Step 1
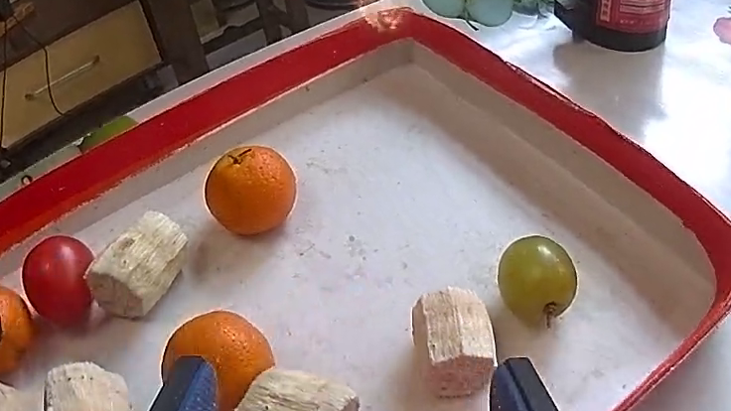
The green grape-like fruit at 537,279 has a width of 0.028 meters.
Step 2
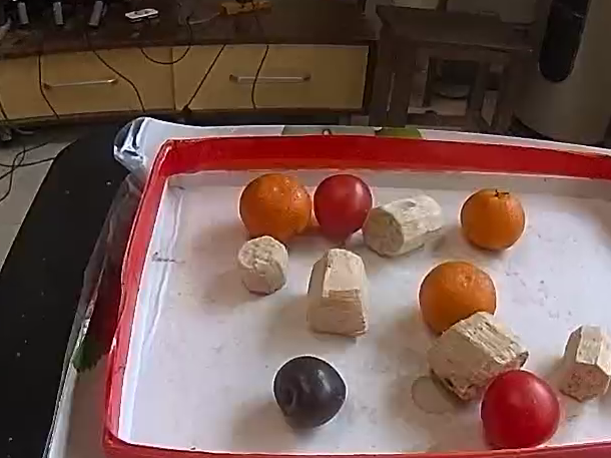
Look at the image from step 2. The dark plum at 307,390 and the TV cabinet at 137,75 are 1.696 meters apart.
